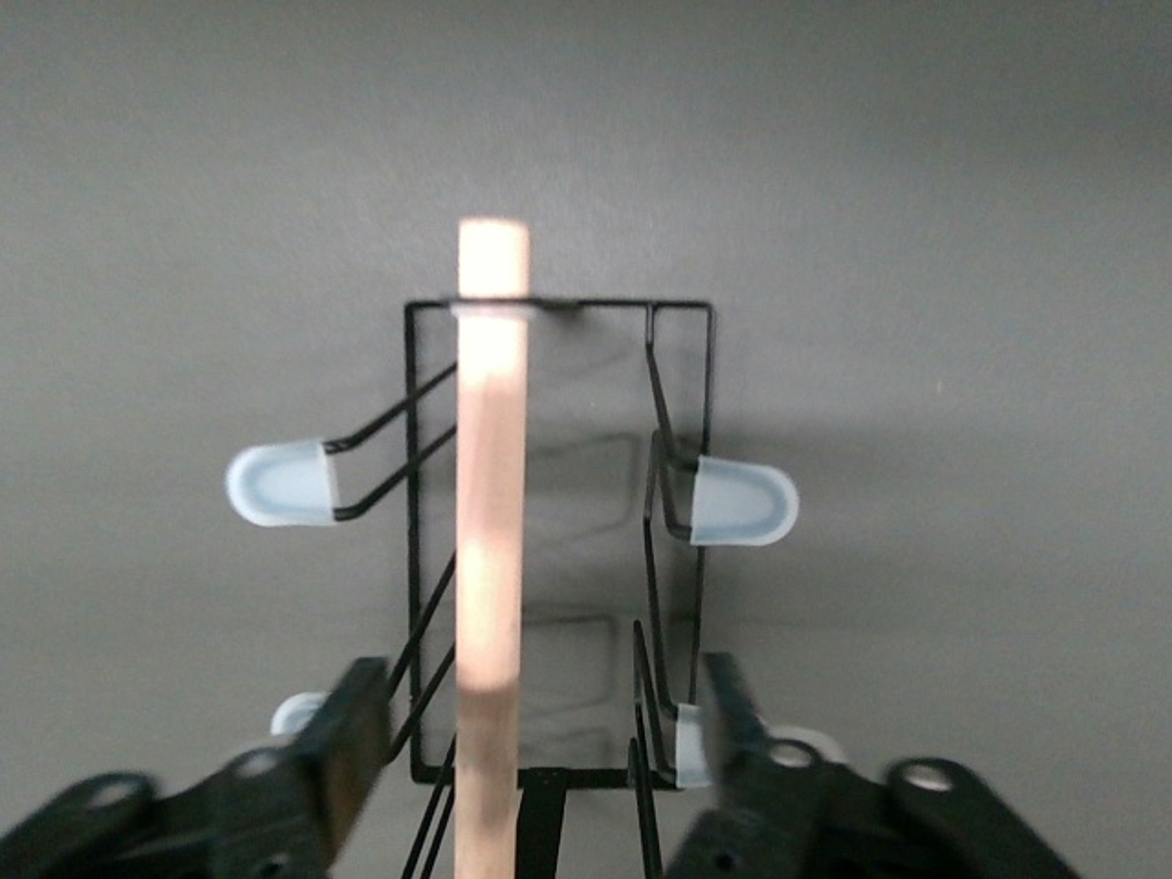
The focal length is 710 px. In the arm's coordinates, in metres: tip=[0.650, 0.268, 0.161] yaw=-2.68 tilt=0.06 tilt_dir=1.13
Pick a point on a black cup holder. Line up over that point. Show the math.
Black cup holder: at (550, 550)
Spot straight below the gripper: (586, 539)
Offset right in the picture ≈ -0.017 m
Offset up in the picture ≈ -0.006 m
Picture right, in the arm's axes = (cos(yaw), sin(yaw)) = (cos(-2.68), sin(-2.68)) = (-0.895, -0.445)
Picture up, in the arm's axes = (-sin(yaw), cos(yaw)) = (0.445, -0.895)
Move = offset right × picture right + offset up × picture up = -0.017 × (-0.895, -0.445) + (-0.006) × (0.445, -0.895) = (0.013, 0.013) m
Goal = tip + move = (0.650, 0.268) + (0.013, 0.013) = (0.663, 0.281) m
Length of the move = √(0.013² + 0.013²) = 0.018 m
Lined up already (within 0.02 m)? 0.018 < 0.02, so yes
